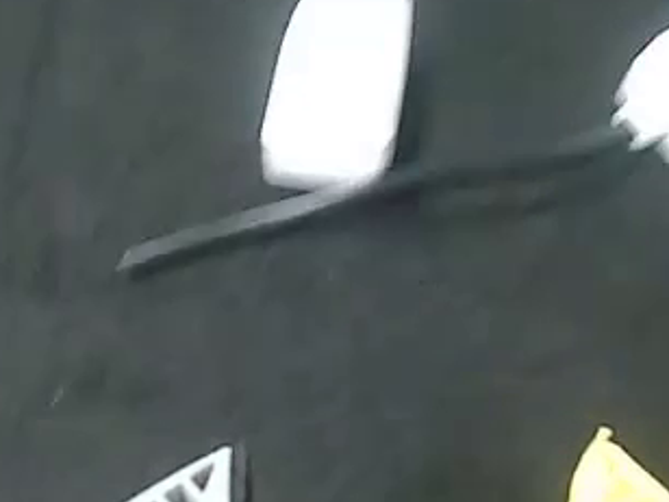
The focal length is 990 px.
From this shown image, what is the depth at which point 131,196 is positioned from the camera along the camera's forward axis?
244 millimetres

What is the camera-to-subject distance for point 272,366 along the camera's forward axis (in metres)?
0.224

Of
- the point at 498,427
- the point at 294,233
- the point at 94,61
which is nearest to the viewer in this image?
the point at 498,427

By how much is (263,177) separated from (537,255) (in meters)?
0.070

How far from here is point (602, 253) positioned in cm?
24.3

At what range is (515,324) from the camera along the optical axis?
233 millimetres

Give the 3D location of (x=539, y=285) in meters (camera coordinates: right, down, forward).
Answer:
(0.049, 0.008, 0.238)

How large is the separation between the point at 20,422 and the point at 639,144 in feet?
0.545

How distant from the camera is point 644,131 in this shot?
0.827 ft

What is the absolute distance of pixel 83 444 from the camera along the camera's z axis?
213mm

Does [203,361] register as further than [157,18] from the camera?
No

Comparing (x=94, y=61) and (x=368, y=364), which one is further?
(x=94, y=61)

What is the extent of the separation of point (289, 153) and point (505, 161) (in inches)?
2.19

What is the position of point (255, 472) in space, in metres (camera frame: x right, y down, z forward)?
(-0.017, 0.048, 0.212)

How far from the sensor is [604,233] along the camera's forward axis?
0.246 metres

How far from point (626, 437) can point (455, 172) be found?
7.6cm

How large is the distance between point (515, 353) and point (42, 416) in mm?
108

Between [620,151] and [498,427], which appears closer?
[498,427]

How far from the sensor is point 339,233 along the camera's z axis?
0.242 m

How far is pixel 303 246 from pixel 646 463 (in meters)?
0.092

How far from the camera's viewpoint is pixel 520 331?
0.232m

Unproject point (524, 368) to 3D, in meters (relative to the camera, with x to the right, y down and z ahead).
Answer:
(0.044, 0.027, 0.227)

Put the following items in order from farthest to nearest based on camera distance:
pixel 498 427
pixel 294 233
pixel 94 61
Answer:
pixel 94 61, pixel 294 233, pixel 498 427
